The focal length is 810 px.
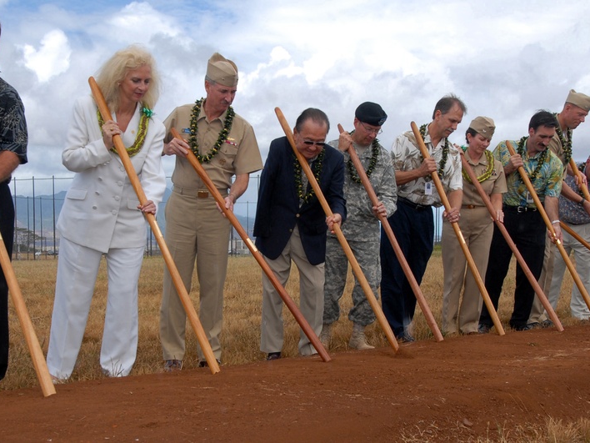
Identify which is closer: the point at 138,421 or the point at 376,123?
the point at 138,421

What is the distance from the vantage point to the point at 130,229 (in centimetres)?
534

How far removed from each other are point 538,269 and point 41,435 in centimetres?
626

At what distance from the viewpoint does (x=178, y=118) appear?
608cm

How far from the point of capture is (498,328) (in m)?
7.31

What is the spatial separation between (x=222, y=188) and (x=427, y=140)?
2418 millimetres

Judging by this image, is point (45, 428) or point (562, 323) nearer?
point (45, 428)

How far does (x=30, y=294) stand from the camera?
10885 millimetres

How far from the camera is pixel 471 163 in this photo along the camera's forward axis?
7944 millimetres

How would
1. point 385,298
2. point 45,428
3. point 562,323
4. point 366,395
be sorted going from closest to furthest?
point 45,428 → point 366,395 → point 385,298 → point 562,323

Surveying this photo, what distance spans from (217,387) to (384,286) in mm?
3324

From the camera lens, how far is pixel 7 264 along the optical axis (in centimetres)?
448

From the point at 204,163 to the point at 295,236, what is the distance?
3.02ft

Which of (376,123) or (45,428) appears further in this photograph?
(376,123)

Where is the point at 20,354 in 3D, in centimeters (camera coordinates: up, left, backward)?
(-103, 213, -624)

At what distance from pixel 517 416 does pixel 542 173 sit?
4.47m

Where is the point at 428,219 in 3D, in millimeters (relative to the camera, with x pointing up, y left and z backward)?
(16, -1257, -7577)

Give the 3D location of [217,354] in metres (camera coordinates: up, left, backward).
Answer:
(-0.99, 0.57, -6.00)

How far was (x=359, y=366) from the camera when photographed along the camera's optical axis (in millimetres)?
5199

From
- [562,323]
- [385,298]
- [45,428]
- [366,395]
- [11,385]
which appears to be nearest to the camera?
[45,428]

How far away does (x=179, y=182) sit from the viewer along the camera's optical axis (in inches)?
236

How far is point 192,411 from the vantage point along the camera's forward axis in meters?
3.69

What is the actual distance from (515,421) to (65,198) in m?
3.19
